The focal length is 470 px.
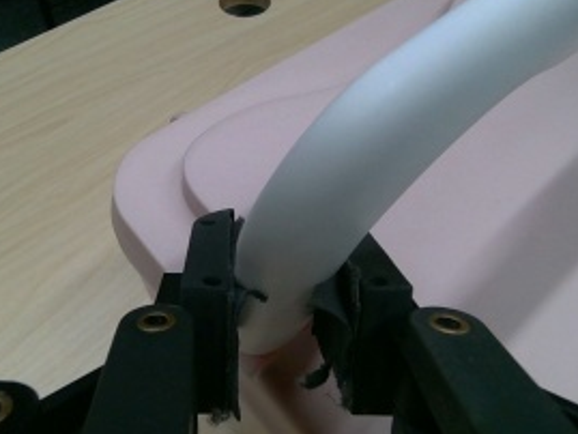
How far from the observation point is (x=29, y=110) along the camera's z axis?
350 mm

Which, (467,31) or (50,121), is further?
(50,121)

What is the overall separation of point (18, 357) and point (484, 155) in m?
0.252

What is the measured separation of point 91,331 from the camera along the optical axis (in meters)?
0.257

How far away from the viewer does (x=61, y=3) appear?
145.7 centimetres

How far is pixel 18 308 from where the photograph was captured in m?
0.260

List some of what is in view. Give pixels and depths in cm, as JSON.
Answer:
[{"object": "white handle", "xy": [379, 153], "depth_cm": 6.9}]

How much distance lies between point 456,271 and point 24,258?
26.4 centimetres

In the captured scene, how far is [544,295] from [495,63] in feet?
0.216

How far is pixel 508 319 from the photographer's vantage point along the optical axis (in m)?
0.108

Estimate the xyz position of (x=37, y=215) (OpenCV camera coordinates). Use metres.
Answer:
(-0.170, -0.001, 0.297)

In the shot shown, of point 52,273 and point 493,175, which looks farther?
point 52,273

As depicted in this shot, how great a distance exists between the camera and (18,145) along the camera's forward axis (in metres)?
0.330

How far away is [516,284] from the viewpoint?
4.56 inches

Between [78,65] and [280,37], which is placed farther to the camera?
[280,37]

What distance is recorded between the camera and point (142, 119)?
0.352 meters

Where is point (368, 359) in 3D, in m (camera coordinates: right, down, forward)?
(0.013, 0.023, 0.078)
